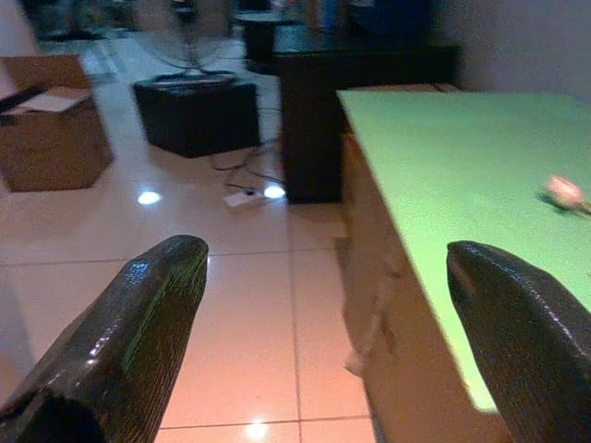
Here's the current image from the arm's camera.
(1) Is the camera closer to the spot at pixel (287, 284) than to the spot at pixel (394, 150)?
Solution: no
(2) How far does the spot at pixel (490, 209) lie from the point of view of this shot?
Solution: 16.3 in
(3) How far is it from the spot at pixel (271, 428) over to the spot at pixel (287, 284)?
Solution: 14.4 in
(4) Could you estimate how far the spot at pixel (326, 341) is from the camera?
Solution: 35.1 in
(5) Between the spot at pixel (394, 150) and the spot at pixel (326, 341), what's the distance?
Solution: 21.2 in
